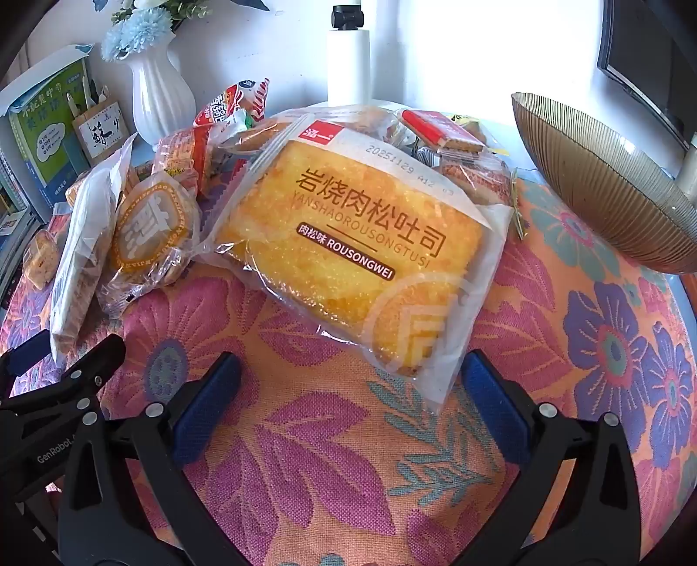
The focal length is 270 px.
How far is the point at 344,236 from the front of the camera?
0.348ft

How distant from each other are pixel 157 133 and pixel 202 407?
36.5cm

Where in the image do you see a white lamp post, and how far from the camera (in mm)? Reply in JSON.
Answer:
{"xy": [349, 61], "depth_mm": 212}

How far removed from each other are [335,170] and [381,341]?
74mm

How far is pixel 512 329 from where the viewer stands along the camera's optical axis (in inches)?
4.61

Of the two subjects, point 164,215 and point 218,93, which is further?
point 218,93

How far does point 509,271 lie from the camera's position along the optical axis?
0.139 meters

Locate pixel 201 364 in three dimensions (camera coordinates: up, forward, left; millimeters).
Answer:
(-40, 111, 70)

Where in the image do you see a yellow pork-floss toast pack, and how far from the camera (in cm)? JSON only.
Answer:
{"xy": [349, 244], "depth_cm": 10.5}

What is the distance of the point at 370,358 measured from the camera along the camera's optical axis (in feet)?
0.350

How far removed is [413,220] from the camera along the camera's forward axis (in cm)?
10.4

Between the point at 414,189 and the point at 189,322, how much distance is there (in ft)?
0.421

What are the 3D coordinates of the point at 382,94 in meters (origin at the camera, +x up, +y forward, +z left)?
(0.259, 0.309, -0.049)

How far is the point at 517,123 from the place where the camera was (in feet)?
0.572

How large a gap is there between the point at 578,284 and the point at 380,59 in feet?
1.123

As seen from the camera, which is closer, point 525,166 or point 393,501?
point 393,501

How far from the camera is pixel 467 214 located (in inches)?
4.17

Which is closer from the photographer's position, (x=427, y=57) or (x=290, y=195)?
(x=290, y=195)

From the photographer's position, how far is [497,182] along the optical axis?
132 mm

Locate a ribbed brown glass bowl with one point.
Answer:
(610, 183)
